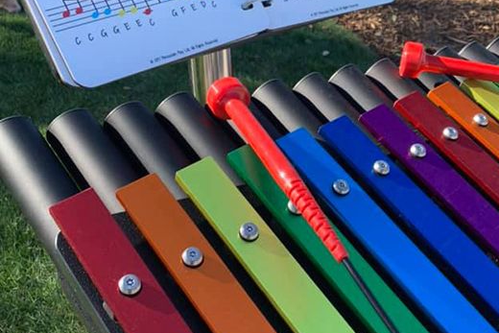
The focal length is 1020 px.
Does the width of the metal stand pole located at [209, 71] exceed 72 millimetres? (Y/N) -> N.
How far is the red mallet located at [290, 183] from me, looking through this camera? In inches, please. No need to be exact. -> 42 inches.
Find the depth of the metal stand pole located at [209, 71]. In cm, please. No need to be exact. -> 135 centimetres.
